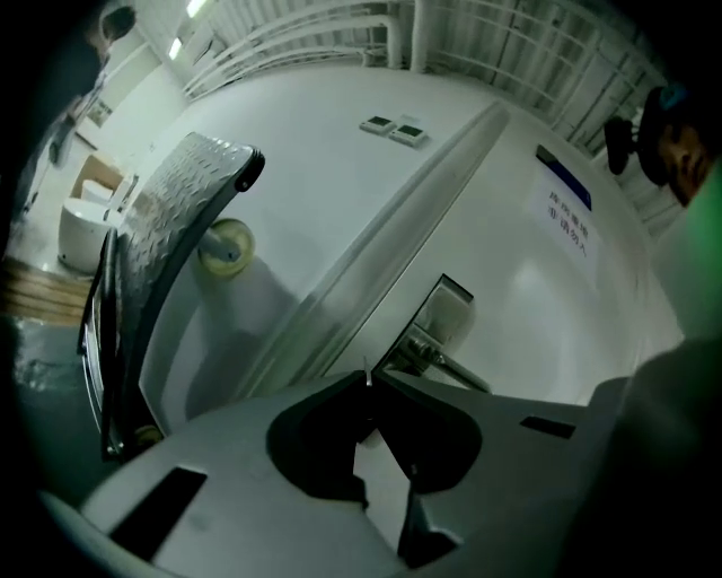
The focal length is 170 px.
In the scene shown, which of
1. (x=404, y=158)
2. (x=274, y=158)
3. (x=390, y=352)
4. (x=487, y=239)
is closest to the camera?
(x=390, y=352)

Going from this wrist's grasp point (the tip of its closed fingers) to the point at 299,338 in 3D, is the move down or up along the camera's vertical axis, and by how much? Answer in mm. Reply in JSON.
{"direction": "down", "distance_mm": 36}

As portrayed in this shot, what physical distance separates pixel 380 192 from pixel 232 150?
29.6 centimetres

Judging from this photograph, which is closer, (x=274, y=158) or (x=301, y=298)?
(x=301, y=298)

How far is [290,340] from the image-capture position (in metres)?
0.290

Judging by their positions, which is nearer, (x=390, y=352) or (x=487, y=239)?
(x=390, y=352)

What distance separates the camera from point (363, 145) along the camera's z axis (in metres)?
0.395

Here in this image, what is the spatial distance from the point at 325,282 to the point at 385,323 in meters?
0.126

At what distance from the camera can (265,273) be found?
0.344m

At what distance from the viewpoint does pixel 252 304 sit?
33.3 centimetres

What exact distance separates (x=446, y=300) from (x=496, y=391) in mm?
200

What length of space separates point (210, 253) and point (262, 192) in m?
0.241

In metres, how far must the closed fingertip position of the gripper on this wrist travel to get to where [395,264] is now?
0.216

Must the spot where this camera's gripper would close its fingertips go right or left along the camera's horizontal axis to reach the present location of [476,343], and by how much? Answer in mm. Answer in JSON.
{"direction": "right", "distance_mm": 187}

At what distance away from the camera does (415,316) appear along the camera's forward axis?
0.869 feet

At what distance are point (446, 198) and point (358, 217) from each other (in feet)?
0.623

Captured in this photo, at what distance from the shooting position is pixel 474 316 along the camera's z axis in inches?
10.47

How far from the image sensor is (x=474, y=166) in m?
0.324

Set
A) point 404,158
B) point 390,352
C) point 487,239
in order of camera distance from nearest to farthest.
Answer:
point 390,352, point 487,239, point 404,158

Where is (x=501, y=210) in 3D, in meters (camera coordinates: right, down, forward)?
(0.302, -0.171, 0.296)

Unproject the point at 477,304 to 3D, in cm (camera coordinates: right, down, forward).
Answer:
(20.1, 2.8, 26.9)

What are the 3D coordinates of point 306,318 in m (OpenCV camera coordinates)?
(-0.102, 0.055, 0.294)

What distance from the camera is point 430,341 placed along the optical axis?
25.3 centimetres

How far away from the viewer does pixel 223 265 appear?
0.300 meters

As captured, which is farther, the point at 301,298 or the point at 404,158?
the point at 404,158

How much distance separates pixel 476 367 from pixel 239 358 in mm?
468

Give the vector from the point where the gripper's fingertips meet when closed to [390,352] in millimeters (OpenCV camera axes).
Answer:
(34, 48, 146)
